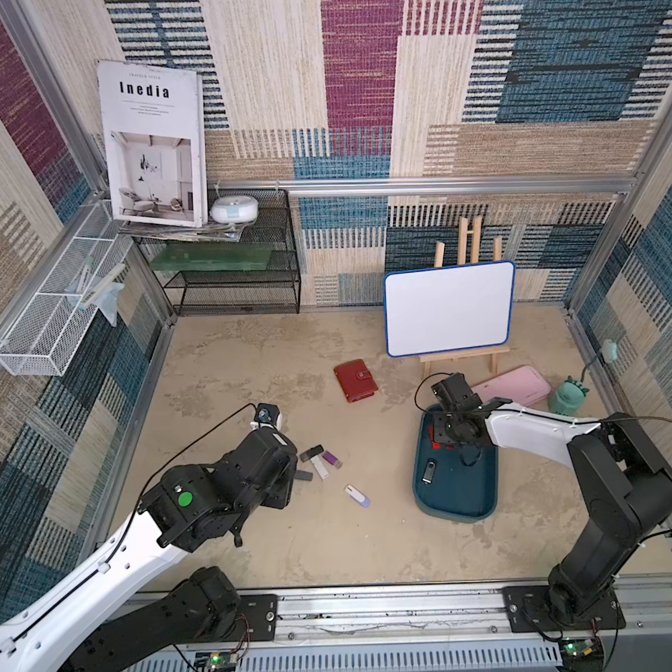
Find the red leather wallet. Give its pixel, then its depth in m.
(358, 385), 1.058 m
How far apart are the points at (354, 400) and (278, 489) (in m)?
0.431
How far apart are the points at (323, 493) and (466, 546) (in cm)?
30.4
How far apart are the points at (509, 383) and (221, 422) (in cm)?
69.7
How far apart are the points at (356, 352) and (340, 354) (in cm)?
4.2
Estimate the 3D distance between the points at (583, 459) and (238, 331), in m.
0.929
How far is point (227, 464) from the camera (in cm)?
51.8
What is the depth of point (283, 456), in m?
0.523
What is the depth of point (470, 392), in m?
0.776
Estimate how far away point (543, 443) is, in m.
0.584
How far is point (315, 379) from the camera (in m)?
1.081
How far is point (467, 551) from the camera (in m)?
0.825
